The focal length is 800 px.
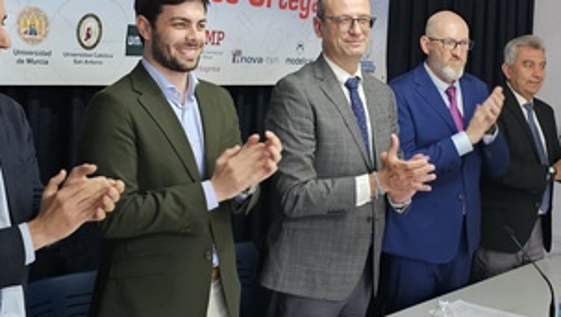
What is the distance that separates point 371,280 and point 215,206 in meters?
0.80

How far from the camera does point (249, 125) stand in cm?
434

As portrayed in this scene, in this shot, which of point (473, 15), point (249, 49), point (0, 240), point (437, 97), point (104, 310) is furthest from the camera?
point (473, 15)

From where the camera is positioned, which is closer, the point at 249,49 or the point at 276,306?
the point at 276,306

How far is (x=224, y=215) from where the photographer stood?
90.5 inches

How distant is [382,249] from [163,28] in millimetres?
1254

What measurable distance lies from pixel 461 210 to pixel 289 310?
0.87 metres

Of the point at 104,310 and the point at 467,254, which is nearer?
the point at 104,310

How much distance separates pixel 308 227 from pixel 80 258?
1.49 m

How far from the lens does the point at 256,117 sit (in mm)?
4350

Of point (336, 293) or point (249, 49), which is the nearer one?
point (336, 293)

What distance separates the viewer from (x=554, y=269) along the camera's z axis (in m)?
3.34

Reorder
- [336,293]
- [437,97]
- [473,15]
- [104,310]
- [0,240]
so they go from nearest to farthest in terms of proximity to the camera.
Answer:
[0,240] → [104,310] → [336,293] → [437,97] → [473,15]

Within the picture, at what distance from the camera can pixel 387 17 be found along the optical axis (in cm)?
487

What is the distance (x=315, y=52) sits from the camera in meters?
4.40

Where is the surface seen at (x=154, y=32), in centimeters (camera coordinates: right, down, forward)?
(-34, -34, 217)

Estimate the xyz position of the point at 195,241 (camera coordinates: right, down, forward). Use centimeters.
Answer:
(-22, 22, 217)

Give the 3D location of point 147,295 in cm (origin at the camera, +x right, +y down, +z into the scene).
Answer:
(-34, 35, 212)

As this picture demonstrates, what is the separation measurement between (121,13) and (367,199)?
160 cm

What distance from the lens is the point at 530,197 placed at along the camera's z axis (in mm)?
3329

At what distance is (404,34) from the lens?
5063 millimetres

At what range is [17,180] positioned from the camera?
6.61 ft

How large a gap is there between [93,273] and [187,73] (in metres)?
1.03
